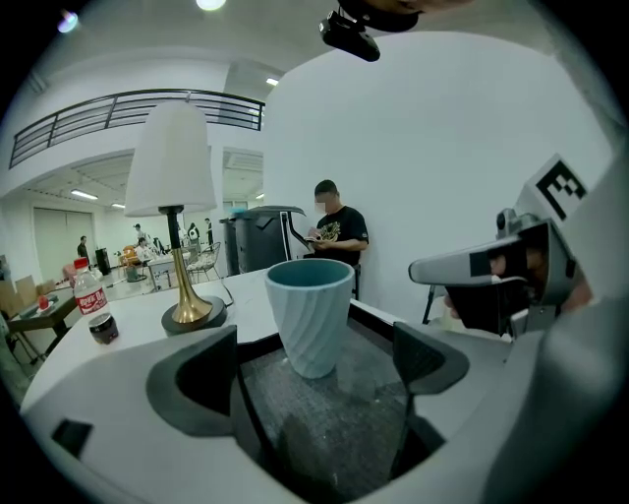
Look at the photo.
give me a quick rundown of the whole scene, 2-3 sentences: A wide fisheye view shows a gripper's dark jaws on either side of a blue-green cup, with a white-shaded lamp, a red-capped bottle and a small dark jar on a white table to the left. A man in a black T-shirt sits against a white wall behind, and another gripper-like device with a black-and-white marker is on the right. More people and tables are visible in the background at left, under a balcony with a dark railing.
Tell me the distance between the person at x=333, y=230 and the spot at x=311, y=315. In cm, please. 106.9 centimetres.
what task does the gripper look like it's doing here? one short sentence It looks like the gripper is lined up to grasp a blue-green ribbed cup on the table.
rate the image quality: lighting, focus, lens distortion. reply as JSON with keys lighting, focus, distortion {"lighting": "bright indoor, ceiling lights on", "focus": "main objects fairly clear, background softer", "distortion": "strong fisheye with black corners"}
